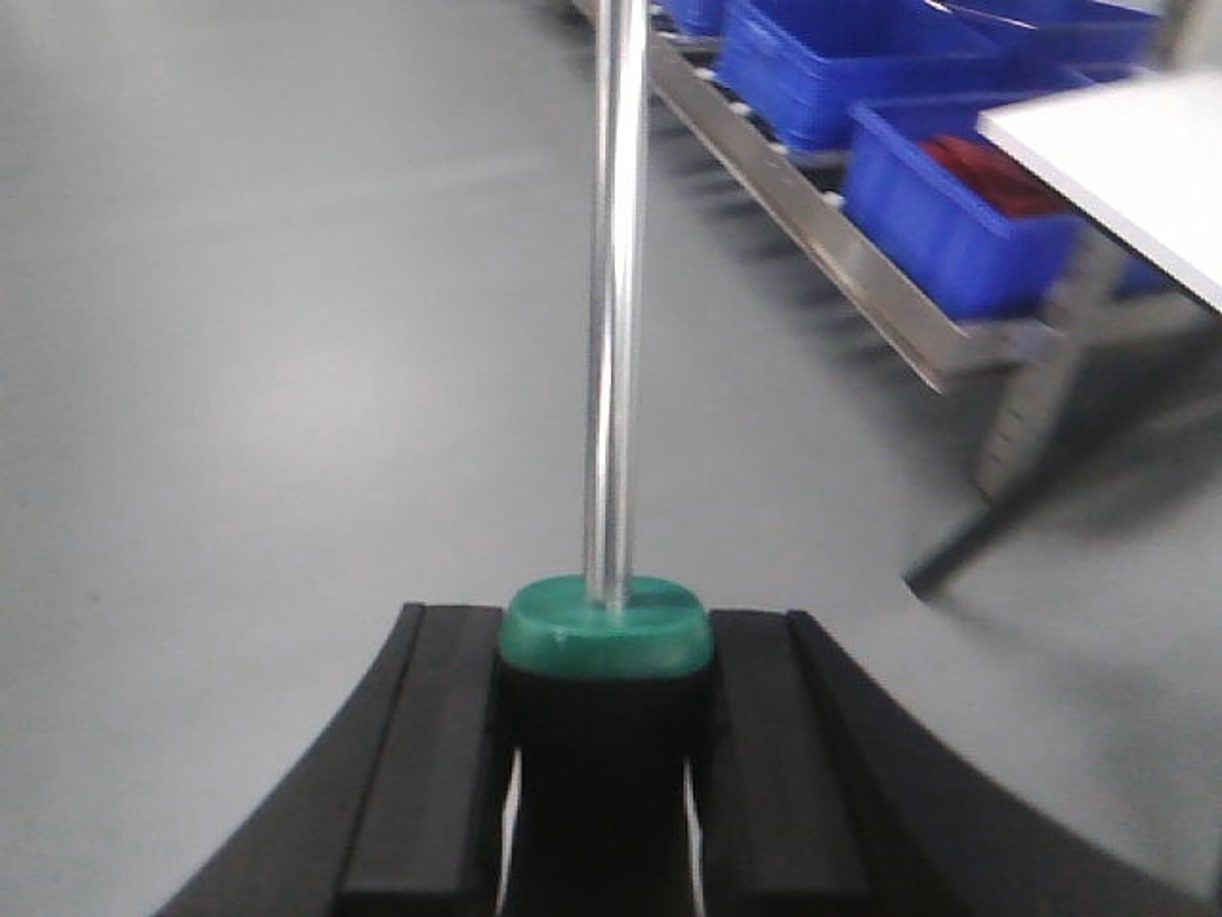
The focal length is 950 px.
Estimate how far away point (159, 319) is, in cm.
185.9
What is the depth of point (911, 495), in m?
1.594
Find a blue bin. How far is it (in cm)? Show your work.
Pixel: (799, 58)
Endpoints: (716, 75), (997, 75)
Apparent size = 997 - 716 = 281 px
True size ≈ 49.7 cm
Depth = focal length * true size / apparent size = 950 * 49.7 / 281 = 168.0 cm
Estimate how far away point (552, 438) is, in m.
1.671
